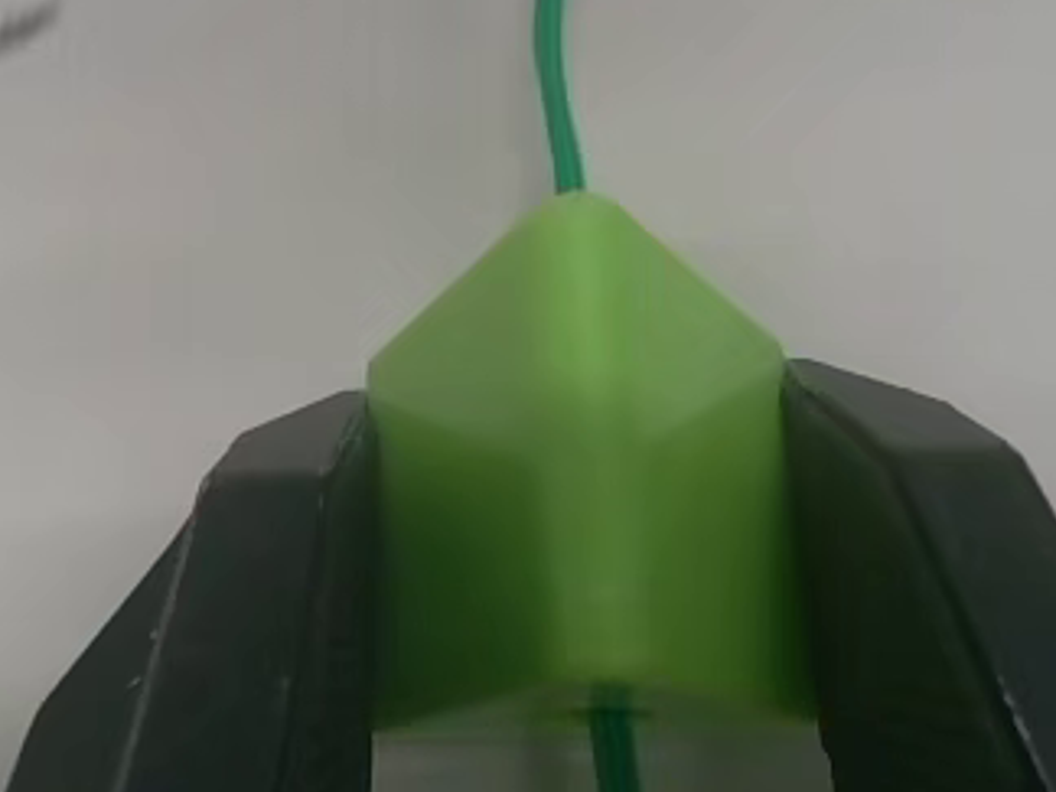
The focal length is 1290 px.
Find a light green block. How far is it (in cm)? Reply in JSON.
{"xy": [575, 405], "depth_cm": 7.9}
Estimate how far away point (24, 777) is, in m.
0.064
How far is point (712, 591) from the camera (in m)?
0.079
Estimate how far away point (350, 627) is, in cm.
7.7
